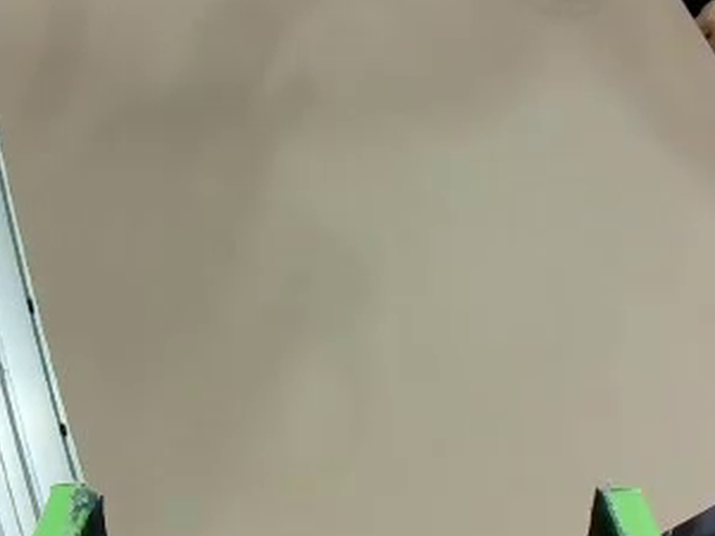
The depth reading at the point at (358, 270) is 0.491 m.
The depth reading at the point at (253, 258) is 0.470 m.
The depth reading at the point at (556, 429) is 0.493 m.
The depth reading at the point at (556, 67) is 0.627 m.
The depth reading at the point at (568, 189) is 0.577 m.
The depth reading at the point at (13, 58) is 0.470 m.
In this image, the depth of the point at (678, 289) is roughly 0.576 m.
